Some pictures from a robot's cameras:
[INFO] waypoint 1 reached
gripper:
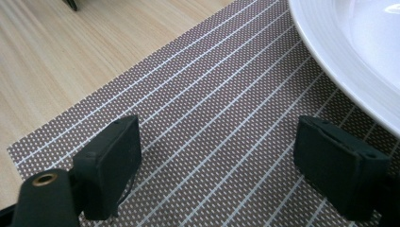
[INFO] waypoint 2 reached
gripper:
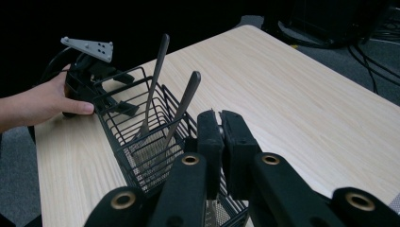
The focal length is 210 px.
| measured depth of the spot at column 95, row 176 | 324 mm |
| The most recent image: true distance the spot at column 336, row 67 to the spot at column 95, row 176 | 1621 mm |
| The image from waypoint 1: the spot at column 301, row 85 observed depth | 124 mm |
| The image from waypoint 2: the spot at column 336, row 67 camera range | 1420 mm |
